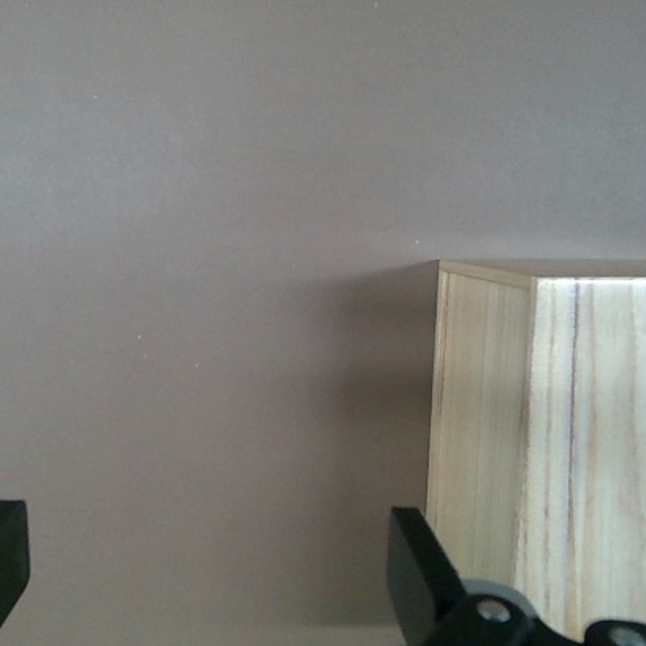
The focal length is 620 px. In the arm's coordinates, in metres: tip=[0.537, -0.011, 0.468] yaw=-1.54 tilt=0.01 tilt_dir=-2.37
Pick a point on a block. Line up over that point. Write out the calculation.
Block: at (588, 450)
Where the gripper would land: (234, 327)
Error right in the picture ≈ 0.255 m
Error up in the picture ≈ -0.069 m
Picture right, in the arm's axes = (cos(yaw), sin(yaw)) = (cos(-1.54), sin(-1.54)) = (0.031, -1.000)
Picture up, in the arm's axes = (-sin(yaw), cos(yaw)) = (1.000, 0.031)
Move = error right × picture right + error up × picture up = 0.255 × (0.031, -1.000) + (-0.069) × (1.000, 0.031) = (-0.061, -0.257) m
Target = tip + move = (0.537, -0.011) + (-0.061, -0.257) = (0.476, -0.268) m
Distance to move = √((-0.061)² + (-0.257)²) = 0.264 m
Already lined up (within 0.02 m)? 0.264 ≥ 0.02, so no
